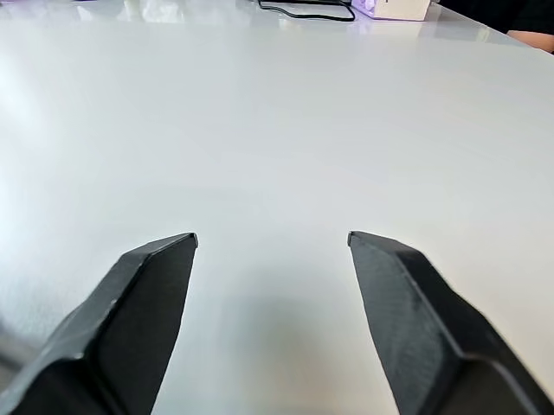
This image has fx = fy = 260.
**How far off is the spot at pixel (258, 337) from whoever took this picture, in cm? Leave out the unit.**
9.9

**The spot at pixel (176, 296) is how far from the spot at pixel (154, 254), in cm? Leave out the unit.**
1.8

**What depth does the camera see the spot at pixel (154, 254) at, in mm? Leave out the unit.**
71

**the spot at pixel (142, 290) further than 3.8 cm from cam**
yes

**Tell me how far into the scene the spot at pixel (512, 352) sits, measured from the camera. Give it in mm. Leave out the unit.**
50

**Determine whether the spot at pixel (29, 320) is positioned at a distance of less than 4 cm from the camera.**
no

